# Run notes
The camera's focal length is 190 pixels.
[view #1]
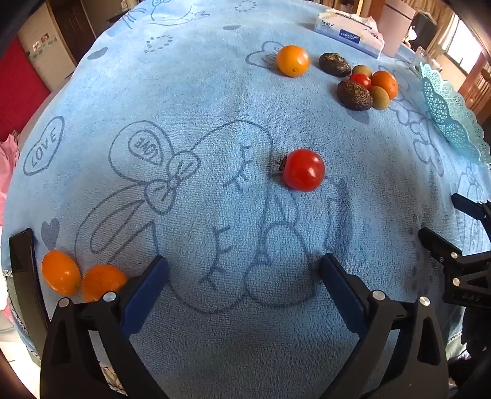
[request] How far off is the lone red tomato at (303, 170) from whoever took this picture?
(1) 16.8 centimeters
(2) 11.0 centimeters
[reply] 2
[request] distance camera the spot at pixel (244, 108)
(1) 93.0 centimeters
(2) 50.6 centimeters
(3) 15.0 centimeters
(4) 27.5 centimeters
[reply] 3
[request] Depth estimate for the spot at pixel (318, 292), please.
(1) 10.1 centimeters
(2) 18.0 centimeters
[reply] 1
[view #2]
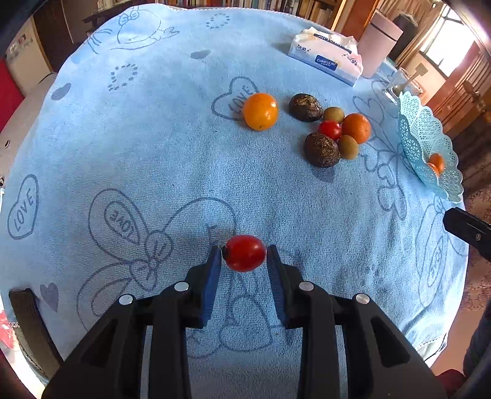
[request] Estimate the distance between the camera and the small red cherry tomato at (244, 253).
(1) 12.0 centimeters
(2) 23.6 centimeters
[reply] 1
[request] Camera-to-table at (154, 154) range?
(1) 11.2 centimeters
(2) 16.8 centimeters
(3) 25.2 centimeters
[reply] 2
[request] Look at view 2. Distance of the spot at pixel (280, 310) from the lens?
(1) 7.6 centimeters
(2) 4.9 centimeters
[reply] 1
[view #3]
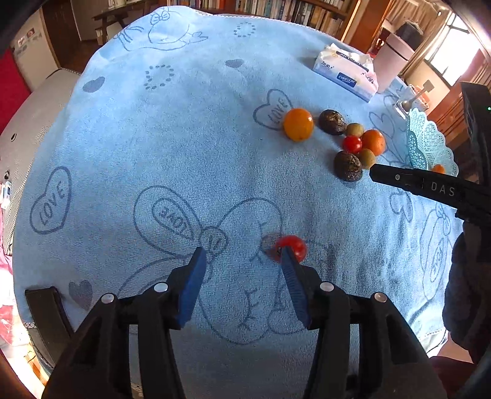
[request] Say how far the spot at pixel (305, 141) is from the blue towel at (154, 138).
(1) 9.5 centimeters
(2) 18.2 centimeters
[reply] 2
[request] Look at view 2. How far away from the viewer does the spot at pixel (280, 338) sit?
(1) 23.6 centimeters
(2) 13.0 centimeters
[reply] 2
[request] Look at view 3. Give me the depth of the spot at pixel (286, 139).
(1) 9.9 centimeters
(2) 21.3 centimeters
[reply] 2
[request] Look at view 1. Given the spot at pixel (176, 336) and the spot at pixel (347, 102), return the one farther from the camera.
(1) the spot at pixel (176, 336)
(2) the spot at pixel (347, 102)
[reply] 2
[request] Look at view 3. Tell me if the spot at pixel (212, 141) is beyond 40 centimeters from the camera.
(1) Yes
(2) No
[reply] 2
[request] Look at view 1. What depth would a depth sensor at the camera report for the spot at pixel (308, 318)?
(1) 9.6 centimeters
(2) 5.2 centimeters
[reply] 1
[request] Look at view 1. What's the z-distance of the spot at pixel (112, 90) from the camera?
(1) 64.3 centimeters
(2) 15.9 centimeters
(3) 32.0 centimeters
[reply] 2
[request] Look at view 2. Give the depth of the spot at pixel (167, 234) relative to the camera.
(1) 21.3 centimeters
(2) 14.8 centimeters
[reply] 2
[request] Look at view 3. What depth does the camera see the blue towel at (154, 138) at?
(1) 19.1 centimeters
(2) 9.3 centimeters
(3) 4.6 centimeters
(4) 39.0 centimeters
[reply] 1
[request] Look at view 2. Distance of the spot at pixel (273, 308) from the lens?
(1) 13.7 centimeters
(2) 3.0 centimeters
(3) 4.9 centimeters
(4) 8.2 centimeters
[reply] 1
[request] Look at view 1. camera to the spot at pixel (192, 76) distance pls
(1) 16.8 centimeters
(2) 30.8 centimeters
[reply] 1
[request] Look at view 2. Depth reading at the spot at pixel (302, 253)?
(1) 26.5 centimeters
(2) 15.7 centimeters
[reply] 2
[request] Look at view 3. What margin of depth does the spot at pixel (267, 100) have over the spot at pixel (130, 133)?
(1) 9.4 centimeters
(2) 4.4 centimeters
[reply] 2
